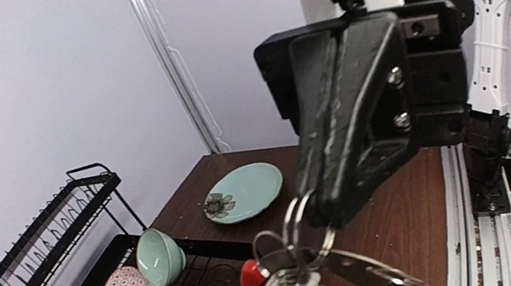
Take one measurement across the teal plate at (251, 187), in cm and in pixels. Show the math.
Actual span ≈ 19.4 cm
Opposite edges: (210, 218), (277, 168)
Span in the image = sqrt((277 - 210)^2 + (218 - 168)^2) = 84 px
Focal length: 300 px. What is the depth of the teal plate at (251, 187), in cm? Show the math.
Distance from the camera = focal length * actual span / span in the image = 300 * 19.4 / 84 = 69.3 cm
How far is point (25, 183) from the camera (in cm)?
45.4
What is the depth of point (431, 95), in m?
0.13
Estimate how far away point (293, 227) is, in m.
0.09
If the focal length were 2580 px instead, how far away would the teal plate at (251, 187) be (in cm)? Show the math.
Distance from the camera = focal length * actual span / span in the image = 2580 * 19.4 / 84 = 595.9 cm
